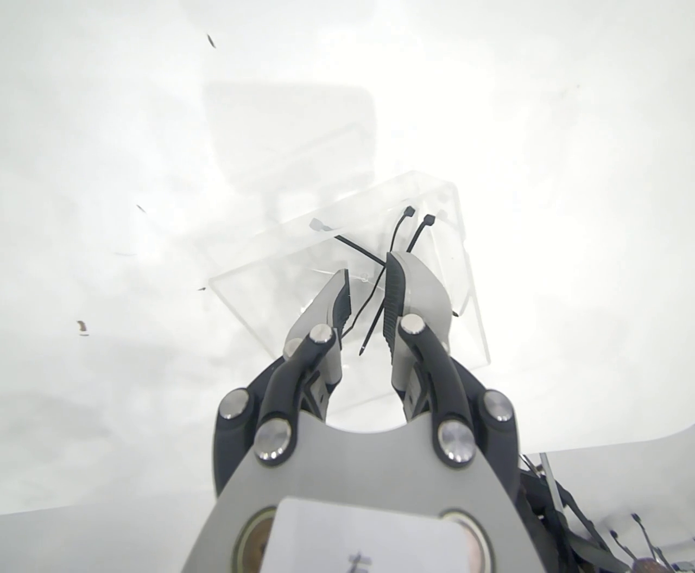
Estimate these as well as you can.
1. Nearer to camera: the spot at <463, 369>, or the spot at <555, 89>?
The spot at <463, 369>.
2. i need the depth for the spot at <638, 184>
Roughly 12.9 centimetres.
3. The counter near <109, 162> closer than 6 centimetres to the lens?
No.
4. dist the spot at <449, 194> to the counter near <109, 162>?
Roughly 15.5 centimetres.
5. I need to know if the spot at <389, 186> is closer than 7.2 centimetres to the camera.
No.
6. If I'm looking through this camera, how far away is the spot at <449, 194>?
Roughly 12.4 centimetres.
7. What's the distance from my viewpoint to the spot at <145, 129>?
Roughly 10.0 centimetres.
